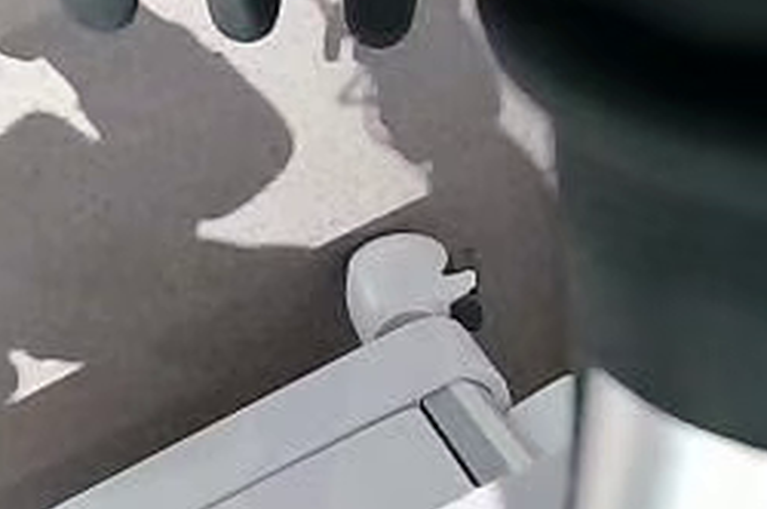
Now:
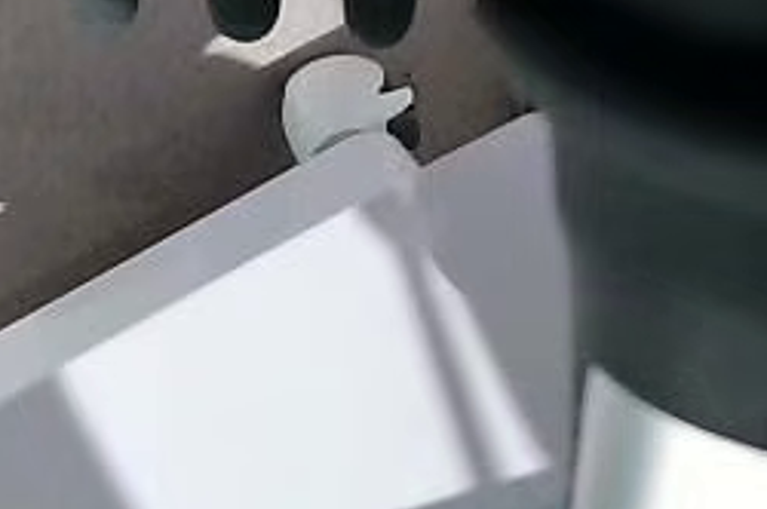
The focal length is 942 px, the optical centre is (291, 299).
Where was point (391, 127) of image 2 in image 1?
[454, 311]
